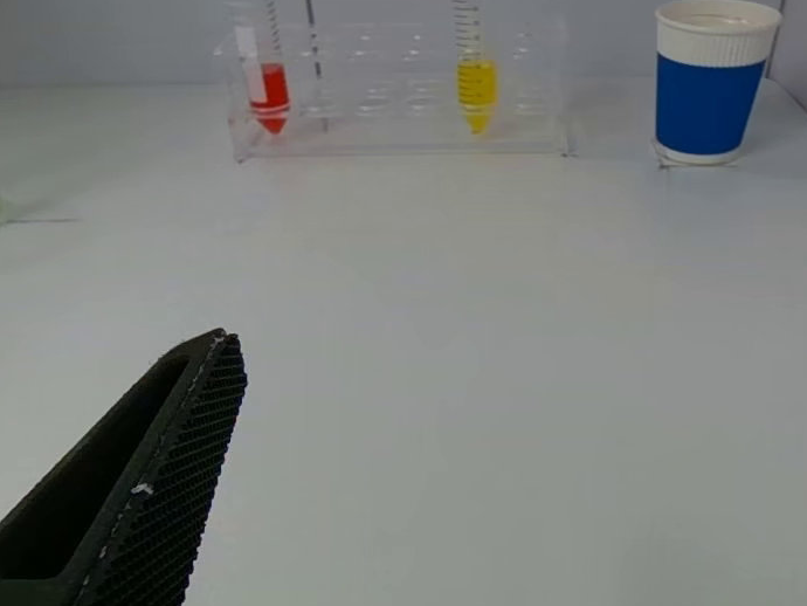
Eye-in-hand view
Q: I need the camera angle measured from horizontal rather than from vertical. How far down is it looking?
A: Roughly 33 deg.
